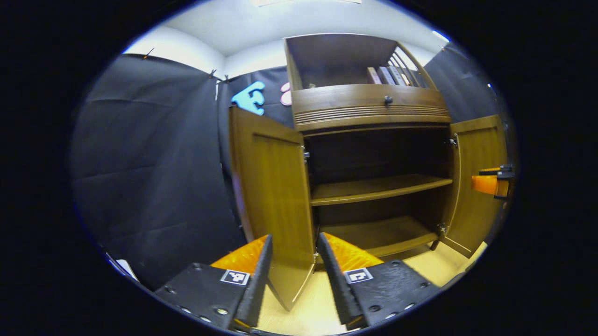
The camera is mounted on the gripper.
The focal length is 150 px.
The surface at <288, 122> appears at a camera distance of 83.3cm.
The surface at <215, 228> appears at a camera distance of 68.3cm.
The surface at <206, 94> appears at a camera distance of 68.1cm.
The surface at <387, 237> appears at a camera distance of 53.8cm.
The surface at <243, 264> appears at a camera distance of 7.8cm.
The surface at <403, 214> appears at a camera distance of 70.8cm.
